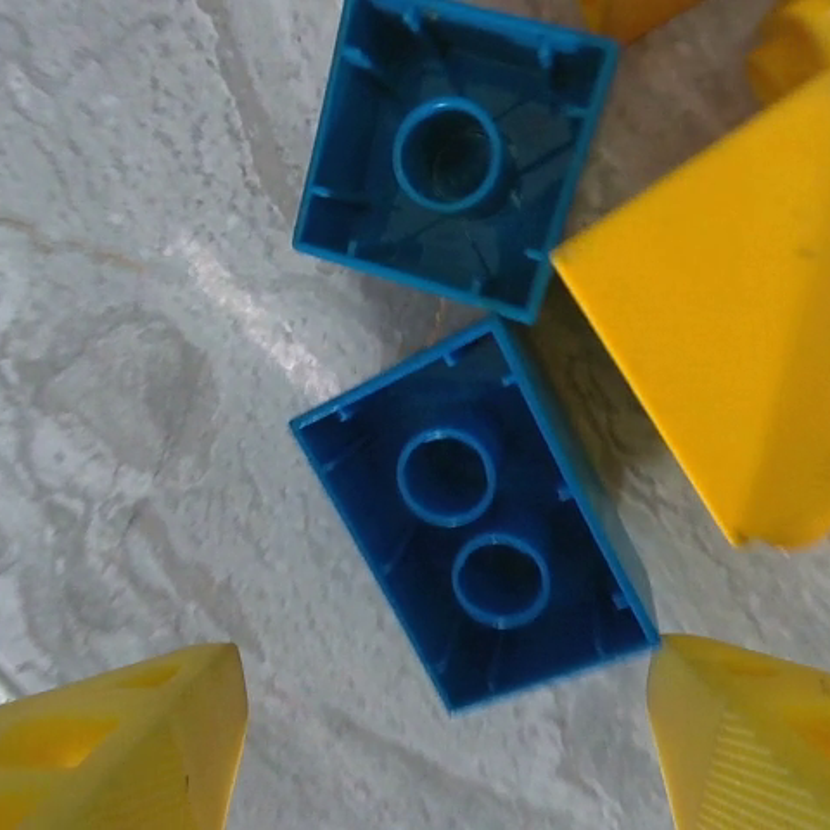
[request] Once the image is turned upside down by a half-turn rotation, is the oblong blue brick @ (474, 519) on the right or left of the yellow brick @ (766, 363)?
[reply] right
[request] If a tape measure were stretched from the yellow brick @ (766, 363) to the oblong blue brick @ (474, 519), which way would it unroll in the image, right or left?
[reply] left
